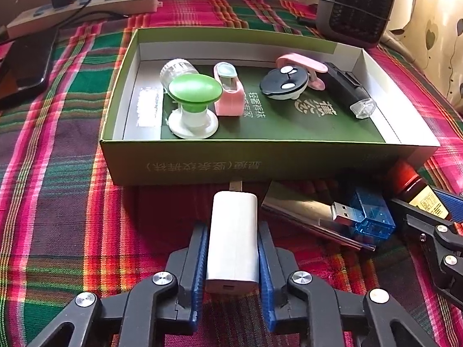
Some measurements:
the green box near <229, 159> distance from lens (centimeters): 12.9
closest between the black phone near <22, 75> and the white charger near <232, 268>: white charger
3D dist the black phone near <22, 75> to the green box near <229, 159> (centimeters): 22.8
